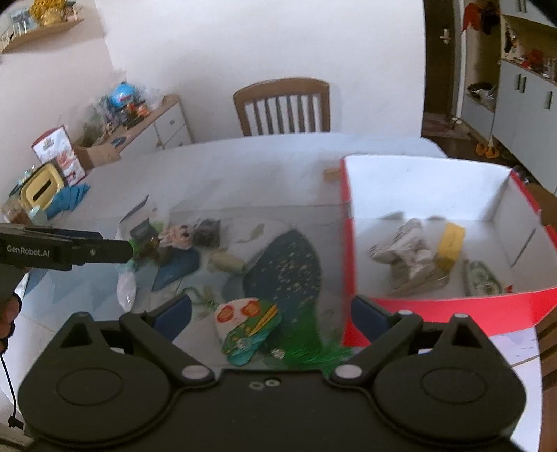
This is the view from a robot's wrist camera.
Question: Quick one: depth of point <111, 218>? Report lengths in centimetres. No need to be exact. Reply in plain English.
Answer: The scene depth at point <111, 218> is 52cm.

Question: does point <468, 283> sit further than 60cm away from the lens
Return a boolean.
Answer: false

Question: In terms of distance from the camera, does point <335, 54> exceed point <408, 240>? Return a boolean.
Answer: true

Question: How far back is point <293, 26> relative to point <279, 255>, as seen by the camera? Report lengths in centimetres. No need to be exact. Reply in plain English.
Answer: Point <293, 26> is more remote from the camera than point <279, 255> by 52cm.

